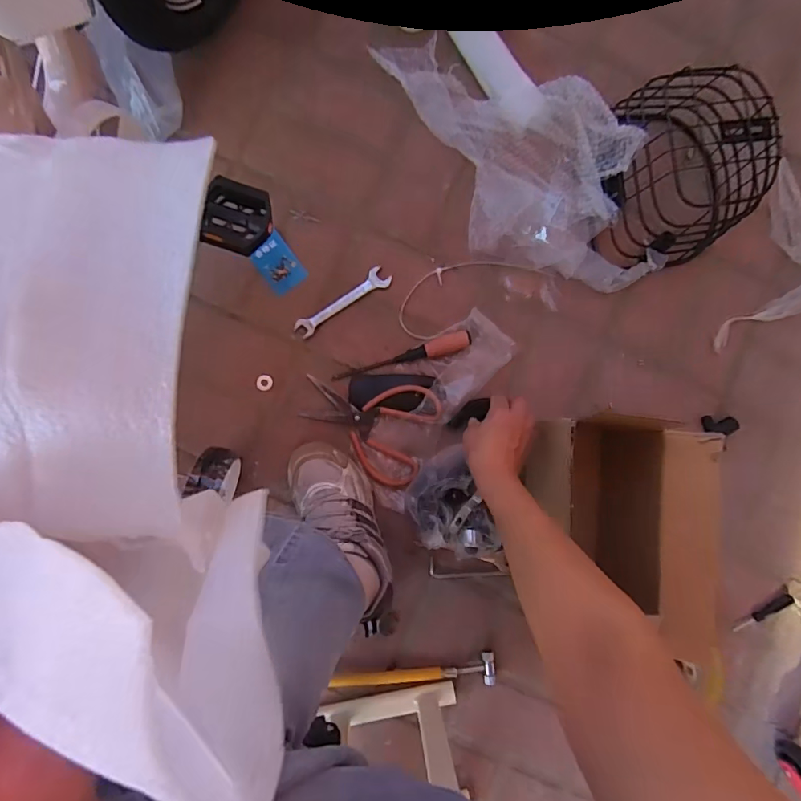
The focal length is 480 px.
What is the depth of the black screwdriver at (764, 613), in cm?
70.5
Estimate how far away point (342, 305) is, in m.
0.672
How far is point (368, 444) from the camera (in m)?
0.646
